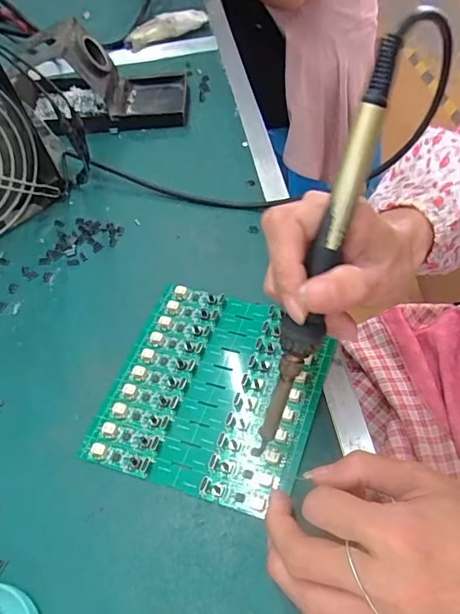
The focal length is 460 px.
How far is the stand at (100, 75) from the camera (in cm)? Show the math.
Endpoints: (23, 44), (185, 125)
Physical span ≈ 17.3 cm
Span in the image = √((185 - 23)² + (125 - 44)²) = 181 px
Distance from the camera = focal length × physical span / span in the image = 460 × 17.3 / 181 = 44.0 cm
